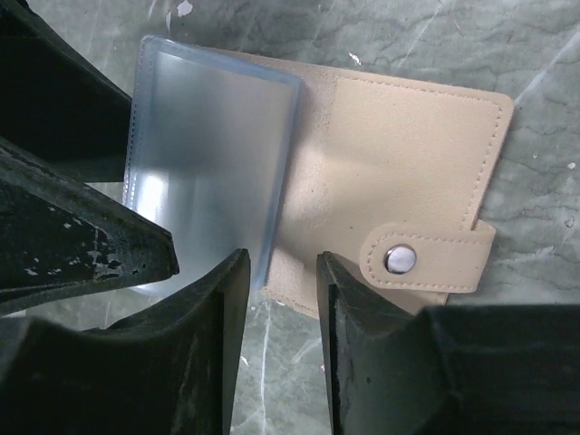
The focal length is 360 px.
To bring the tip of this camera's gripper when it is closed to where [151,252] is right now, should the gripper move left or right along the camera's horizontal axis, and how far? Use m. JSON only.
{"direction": "left", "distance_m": 0.032}

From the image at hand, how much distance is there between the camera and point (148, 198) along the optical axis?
0.434ft

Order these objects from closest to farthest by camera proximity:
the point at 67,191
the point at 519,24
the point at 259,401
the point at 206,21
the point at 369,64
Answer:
the point at 67,191
the point at 519,24
the point at 369,64
the point at 206,21
the point at 259,401

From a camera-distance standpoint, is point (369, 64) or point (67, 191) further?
point (369, 64)

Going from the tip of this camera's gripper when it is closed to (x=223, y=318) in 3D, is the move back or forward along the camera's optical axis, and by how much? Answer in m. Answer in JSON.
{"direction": "back", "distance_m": 0.056}

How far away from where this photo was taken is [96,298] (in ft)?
0.782

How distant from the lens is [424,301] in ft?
0.435

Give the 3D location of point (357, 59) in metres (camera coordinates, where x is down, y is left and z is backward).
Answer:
(-0.058, -0.023, -0.133)

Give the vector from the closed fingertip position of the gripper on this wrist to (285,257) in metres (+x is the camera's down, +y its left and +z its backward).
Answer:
(0.002, 0.002, -0.010)

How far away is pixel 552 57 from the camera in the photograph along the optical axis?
0.108m

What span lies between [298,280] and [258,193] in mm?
44

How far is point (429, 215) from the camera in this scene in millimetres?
127

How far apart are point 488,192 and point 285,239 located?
0.266 ft

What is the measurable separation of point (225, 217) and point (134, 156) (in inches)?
1.57

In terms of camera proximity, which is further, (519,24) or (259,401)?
(259,401)

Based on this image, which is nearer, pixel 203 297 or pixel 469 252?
pixel 203 297

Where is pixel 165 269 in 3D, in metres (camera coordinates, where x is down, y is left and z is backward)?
(0.014, 0.033, -0.090)

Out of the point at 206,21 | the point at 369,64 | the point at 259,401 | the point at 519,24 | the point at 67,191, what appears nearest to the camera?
the point at 67,191

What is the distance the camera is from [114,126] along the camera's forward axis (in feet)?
0.445

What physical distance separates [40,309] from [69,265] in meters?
0.250

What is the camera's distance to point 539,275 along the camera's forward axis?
0.121m

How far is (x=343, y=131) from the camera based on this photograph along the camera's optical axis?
135 mm

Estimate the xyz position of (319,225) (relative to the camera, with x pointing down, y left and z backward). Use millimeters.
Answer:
(4, -9, -148)

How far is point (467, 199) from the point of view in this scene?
0.122 meters

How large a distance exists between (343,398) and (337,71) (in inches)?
4.40

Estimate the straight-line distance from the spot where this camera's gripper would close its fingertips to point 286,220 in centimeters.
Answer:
1.5

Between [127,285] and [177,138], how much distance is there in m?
0.058
